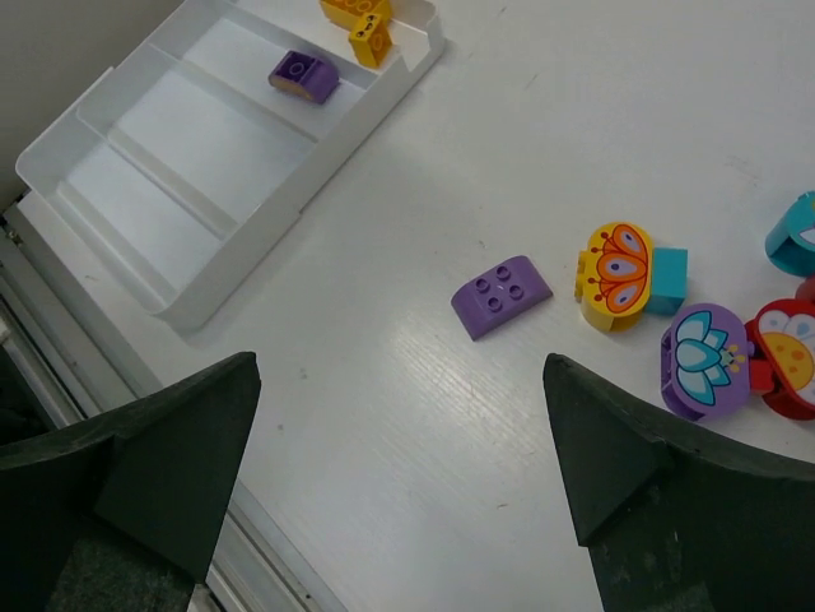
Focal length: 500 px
Input: In the camera image, which way does the gripper travel when it goes straight from the yellow brick located at column 369, row 37 over to the teal block located at column 669, row 277: right or left?
Output: Right.
Input: Suppose someone at the camera is told the teal block located at column 669, row 277 is leftward of the yellow brick located at column 369, row 37. Were they told the truth?
Output: No.
